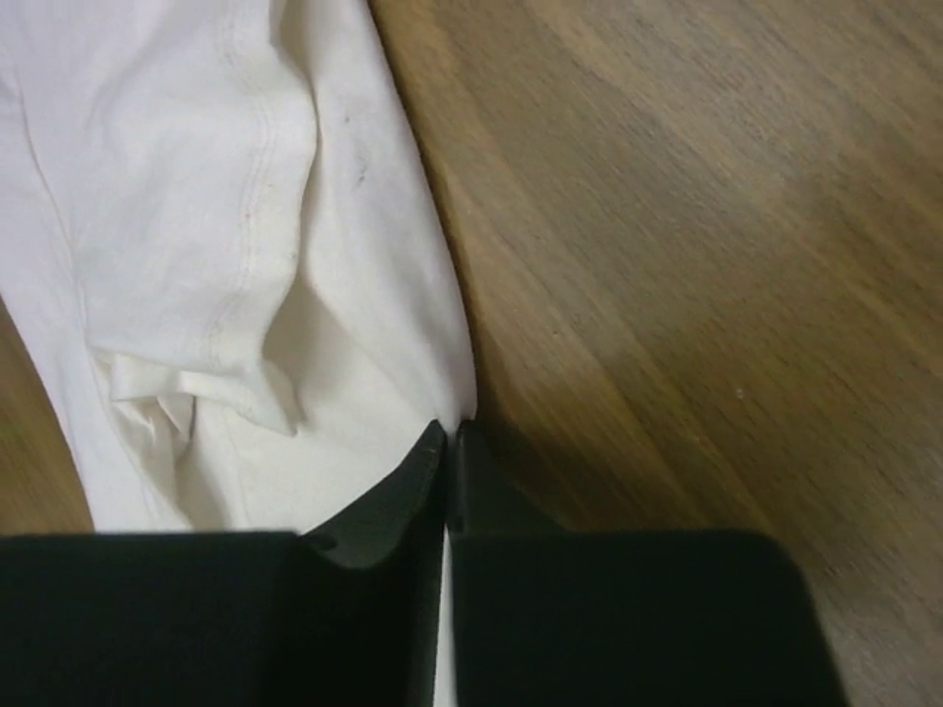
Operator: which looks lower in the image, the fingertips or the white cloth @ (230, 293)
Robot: The fingertips.
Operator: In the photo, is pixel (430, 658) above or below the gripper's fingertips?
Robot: Below.
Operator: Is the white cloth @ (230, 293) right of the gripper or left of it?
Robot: Left.
